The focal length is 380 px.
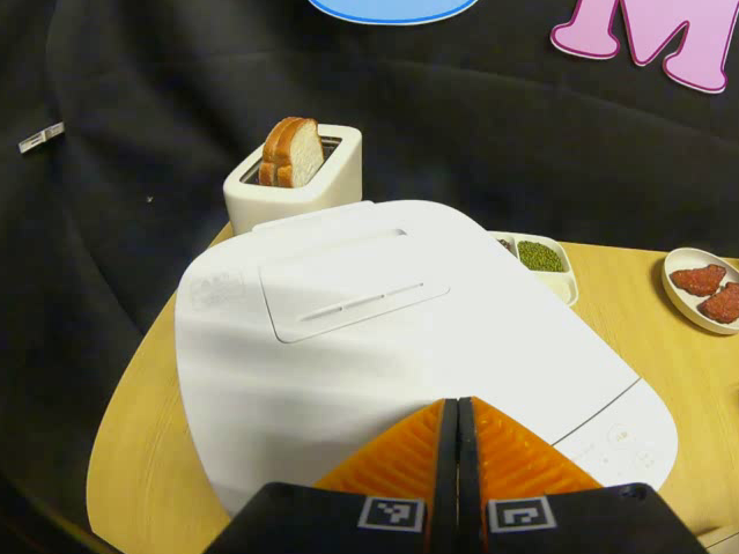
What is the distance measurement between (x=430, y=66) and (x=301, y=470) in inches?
21.08

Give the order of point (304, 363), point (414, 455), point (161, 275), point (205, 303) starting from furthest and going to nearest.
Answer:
point (161, 275), point (205, 303), point (304, 363), point (414, 455)

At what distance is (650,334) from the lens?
388 millimetres

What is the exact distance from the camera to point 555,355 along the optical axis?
174 millimetres

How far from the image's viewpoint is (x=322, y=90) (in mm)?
489

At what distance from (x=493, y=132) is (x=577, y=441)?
50.6 centimetres

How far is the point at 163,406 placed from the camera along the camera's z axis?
350 mm

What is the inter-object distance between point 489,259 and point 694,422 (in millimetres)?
362

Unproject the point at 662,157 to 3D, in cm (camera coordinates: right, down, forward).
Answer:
(49.8, -22.7, 45.9)

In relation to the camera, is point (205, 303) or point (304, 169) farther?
point (304, 169)

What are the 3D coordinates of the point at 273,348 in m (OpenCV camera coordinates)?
(-0.051, 0.043, 0.187)

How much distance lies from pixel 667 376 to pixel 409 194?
505mm

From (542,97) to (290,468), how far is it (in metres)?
0.57

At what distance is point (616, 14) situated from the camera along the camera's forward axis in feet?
1.01

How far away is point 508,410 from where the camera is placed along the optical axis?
15.4 centimetres

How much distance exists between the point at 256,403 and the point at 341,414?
0.04 meters

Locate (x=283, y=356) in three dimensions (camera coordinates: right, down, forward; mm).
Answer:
(-45, 47, 184)

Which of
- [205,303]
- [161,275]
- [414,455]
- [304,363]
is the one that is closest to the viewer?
[414,455]

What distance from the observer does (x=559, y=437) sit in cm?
14.1

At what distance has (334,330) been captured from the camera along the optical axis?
19.5 centimetres

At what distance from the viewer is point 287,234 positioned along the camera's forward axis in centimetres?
25.7

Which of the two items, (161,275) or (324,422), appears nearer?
(324,422)
